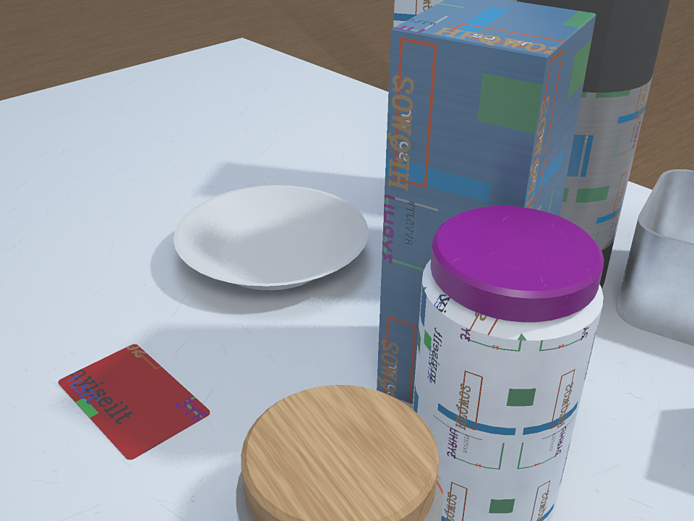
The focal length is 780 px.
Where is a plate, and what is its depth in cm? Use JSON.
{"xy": [271, 236], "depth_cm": 60.6}
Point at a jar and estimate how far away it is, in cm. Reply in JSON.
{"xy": [505, 357], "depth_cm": 30.7}
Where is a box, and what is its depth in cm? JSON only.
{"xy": [470, 138], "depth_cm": 35.3}
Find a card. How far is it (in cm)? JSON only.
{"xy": [133, 400], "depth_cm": 45.6}
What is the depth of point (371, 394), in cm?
28.6
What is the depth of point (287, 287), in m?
0.548
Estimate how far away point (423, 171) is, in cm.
37.4
